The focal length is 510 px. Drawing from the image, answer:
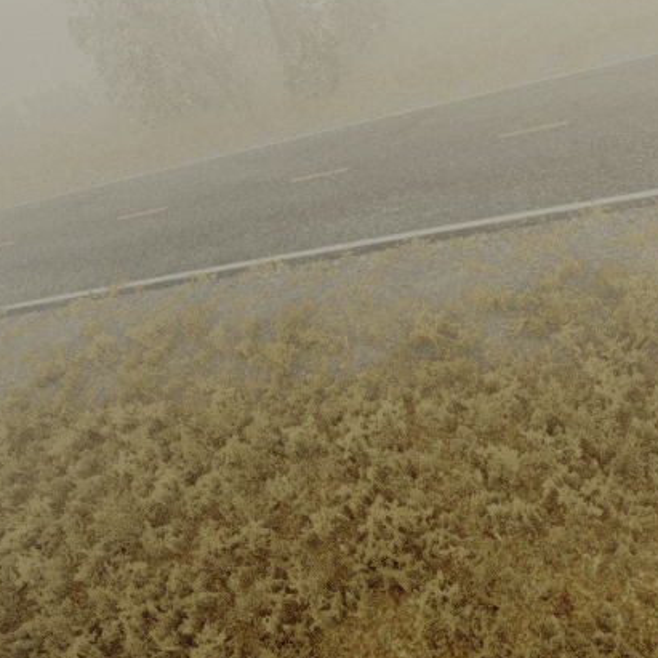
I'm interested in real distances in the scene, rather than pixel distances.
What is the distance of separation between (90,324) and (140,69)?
13.1 m

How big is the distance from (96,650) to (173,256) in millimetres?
8929

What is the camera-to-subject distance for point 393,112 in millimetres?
16679

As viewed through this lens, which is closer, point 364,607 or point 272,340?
point 364,607

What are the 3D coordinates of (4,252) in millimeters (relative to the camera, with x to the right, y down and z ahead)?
(-10424, -2598, 17434)

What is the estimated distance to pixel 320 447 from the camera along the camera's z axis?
811cm

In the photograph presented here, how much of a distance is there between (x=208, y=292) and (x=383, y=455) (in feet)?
21.4

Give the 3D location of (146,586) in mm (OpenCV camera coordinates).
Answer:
(-2300, 3266, 7155)

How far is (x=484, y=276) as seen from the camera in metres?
9.42

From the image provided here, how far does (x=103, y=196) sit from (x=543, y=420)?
17.1m

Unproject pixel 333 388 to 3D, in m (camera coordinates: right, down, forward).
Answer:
(0.12, 0.93, 8.58)

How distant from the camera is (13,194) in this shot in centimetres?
2289

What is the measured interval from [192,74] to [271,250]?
13.7 meters

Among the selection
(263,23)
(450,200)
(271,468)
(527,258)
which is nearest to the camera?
(271,468)

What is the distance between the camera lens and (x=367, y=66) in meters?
20.8

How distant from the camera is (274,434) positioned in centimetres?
806

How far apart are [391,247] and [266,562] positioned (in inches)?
258

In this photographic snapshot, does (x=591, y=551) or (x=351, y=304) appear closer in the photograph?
(x=591, y=551)

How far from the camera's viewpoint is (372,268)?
1068 centimetres

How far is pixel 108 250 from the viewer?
15.1m

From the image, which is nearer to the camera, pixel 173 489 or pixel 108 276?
pixel 173 489

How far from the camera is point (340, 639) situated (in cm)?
620

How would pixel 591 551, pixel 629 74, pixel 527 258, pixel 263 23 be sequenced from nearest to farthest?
pixel 591 551 → pixel 527 258 → pixel 629 74 → pixel 263 23
